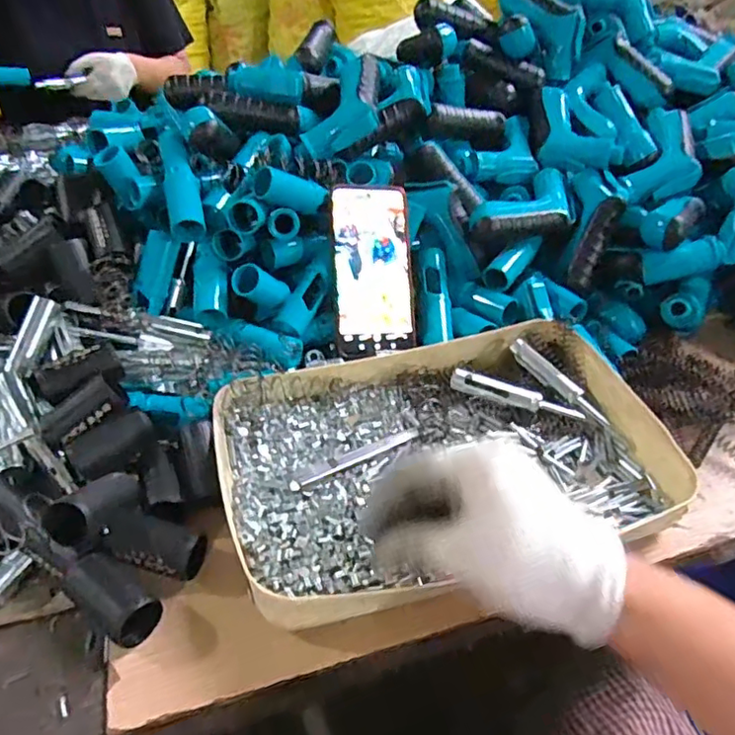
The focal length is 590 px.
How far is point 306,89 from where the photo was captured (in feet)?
1.952

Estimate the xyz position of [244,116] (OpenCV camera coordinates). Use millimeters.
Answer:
(-125, -255, 600)

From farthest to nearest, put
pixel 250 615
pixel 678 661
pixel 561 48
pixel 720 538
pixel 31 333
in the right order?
pixel 561 48, pixel 31 333, pixel 720 538, pixel 250 615, pixel 678 661

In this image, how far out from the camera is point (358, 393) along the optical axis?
0.536 m

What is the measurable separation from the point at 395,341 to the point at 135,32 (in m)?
1.097

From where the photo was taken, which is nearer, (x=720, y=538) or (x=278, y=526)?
(x=278, y=526)

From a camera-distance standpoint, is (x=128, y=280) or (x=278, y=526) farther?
(x=128, y=280)

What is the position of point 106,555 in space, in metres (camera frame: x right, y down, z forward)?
(-0.177, 0.127, 0.401)

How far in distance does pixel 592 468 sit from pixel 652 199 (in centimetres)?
31.7

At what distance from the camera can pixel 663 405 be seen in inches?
21.25

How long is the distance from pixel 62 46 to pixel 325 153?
3.497ft

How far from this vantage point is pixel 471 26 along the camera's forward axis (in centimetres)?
72.2

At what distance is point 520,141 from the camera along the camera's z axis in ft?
2.222

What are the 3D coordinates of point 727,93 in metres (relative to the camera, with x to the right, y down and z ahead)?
(0.431, -0.328, 0.709)

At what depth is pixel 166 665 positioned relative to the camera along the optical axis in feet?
1.208

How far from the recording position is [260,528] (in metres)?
0.393

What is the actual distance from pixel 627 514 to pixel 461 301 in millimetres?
267

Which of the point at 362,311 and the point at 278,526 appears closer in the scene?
the point at 278,526

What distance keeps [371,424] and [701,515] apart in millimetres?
267

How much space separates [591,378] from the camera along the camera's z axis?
1.741ft

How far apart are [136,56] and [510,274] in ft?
3.490

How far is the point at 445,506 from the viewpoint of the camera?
0.963 feet

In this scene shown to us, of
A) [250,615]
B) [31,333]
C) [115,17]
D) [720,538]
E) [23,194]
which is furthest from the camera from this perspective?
[115,17]
